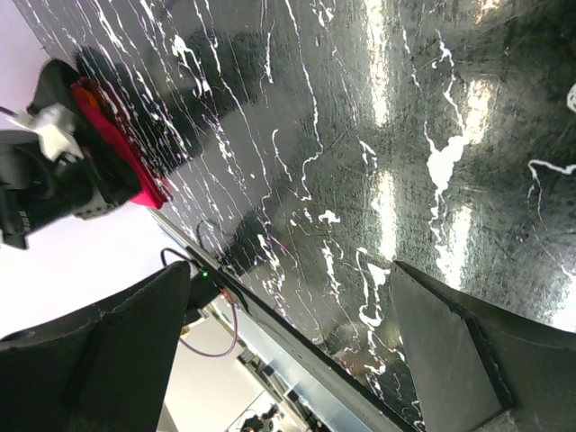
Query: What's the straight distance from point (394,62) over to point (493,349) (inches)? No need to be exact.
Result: 4
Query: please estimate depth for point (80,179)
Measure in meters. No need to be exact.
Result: 0.47
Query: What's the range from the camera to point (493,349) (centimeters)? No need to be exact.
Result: 7
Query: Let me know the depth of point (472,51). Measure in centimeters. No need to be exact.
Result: 10
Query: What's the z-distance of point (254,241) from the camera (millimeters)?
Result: 388
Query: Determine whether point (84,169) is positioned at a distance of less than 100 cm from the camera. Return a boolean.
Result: true
